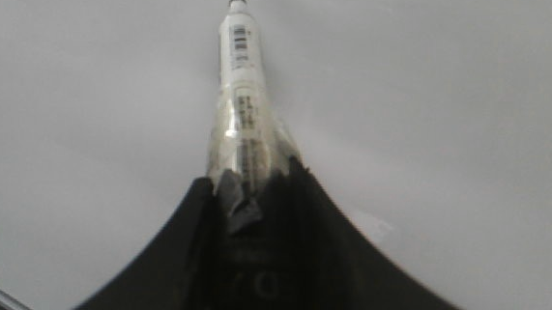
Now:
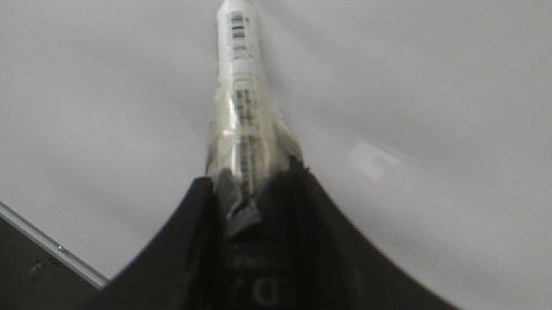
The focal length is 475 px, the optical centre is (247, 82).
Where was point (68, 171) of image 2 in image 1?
[64, 251]
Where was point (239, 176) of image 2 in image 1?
moved
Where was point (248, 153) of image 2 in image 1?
moved
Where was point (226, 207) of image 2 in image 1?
on the gripper
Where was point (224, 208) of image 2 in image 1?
on the gripper
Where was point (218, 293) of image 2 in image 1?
on the gripper
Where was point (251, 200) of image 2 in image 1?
on the gripper
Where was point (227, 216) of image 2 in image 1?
on the gripper
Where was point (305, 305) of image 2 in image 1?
on the gripper
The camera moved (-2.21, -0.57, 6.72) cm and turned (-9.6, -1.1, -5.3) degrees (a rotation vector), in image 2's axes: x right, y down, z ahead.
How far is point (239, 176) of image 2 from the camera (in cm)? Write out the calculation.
Match in image 1: it moved, so can't triangulate
Depth ≈ 11.1 cm
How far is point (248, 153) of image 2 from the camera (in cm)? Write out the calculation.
Match in image 1: it moved, so can't triangulate
Depth ≈ 11.6 cm
